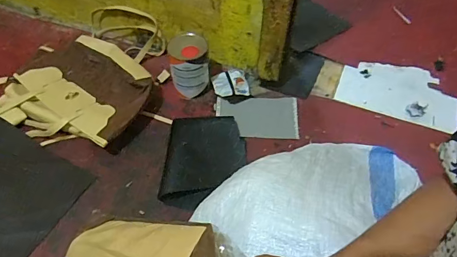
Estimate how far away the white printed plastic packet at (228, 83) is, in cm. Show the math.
Endpoints: (211, 83), (248, 83)
Real size ≈ 9.5 cm
Size in pixels = 248 - 211 = 37 px
Focal length ≈ 370 px
Distance from the camera = focal length * real size / size in pixels = 370 * 9.5 / 37 = 95.0 cm
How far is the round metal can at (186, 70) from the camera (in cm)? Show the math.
Endpoints: (185, 33), (194, 98)
Real size ≈ 16.4 cm
Size in pixels = sqrt((194 - 185)^2 + (98 - 33)^2) = 66 px
Distance from the camera = focal length * real size / size in pixels = 370 * 16.4 / 66 = 91.9 cm
